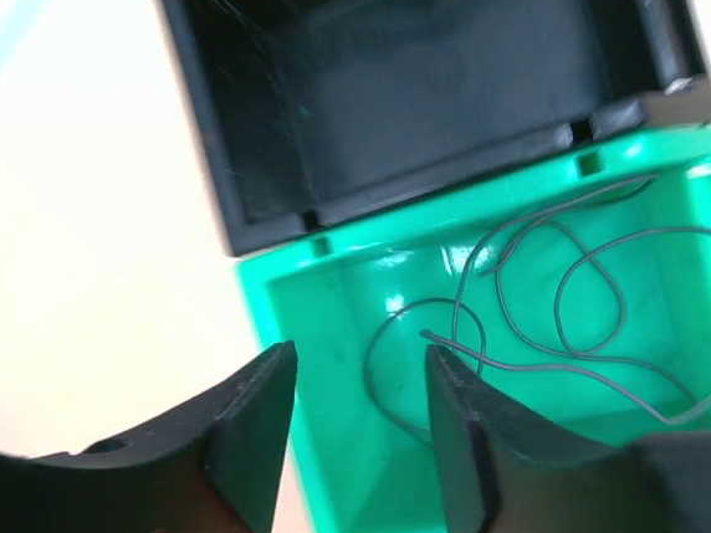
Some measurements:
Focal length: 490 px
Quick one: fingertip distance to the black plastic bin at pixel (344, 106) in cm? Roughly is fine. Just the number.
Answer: 15
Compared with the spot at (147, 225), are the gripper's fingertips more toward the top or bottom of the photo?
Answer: bottom
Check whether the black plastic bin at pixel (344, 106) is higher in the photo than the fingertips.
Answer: yes
